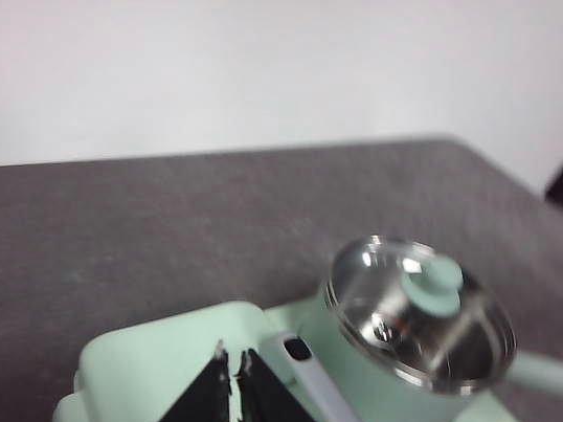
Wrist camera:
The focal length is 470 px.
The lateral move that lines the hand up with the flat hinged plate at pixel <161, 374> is 6 centimetres to the left.
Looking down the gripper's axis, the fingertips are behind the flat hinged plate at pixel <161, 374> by 20 centimetres.
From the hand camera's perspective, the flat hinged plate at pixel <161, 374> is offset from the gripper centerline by 14 centimetres down.
